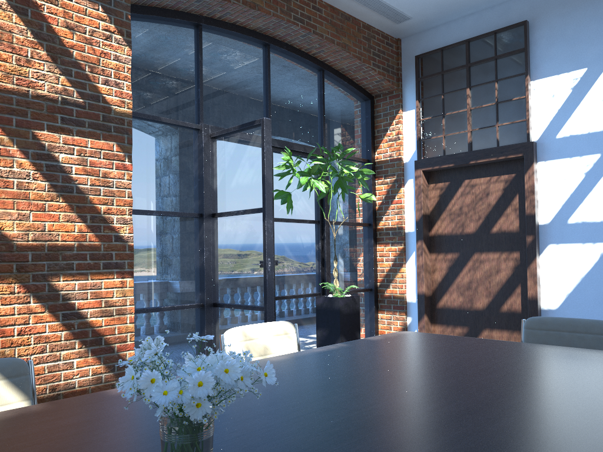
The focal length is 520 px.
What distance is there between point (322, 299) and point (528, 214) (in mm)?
2285

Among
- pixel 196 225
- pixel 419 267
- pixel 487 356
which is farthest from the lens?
pixel 419 267

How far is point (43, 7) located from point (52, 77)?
1.49 ft

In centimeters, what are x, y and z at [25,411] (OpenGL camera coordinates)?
(-87, -52, -165)

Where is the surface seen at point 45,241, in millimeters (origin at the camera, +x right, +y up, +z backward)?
(-1675, 34, -3408)

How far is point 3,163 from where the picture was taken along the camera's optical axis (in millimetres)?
3243

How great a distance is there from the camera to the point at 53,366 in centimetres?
342

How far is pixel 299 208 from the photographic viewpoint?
19.1 ft

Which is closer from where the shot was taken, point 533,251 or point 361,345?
point 361,345

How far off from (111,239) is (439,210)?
3.92 meters

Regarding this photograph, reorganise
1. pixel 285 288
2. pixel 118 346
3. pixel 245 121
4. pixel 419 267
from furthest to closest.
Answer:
pixel 419 267 → pixel 285 288 → pixel 245 121 → pixel 118 346

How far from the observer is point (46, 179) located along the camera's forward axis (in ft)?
11.2

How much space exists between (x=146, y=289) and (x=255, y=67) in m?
2.57

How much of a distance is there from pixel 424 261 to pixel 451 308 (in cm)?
63

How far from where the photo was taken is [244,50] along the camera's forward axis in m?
5.31

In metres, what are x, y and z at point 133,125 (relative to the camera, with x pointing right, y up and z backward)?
(-1.41, 1.02, -4.40)

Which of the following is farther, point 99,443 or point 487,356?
point 487,356

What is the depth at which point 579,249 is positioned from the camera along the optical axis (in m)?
5.11

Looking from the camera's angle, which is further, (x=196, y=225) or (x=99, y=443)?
(x=196, y=225)

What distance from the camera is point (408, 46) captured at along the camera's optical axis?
254 inches

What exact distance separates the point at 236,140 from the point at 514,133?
9.72 ft

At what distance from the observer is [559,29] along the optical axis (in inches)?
206

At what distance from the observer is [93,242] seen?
3639 millimetres
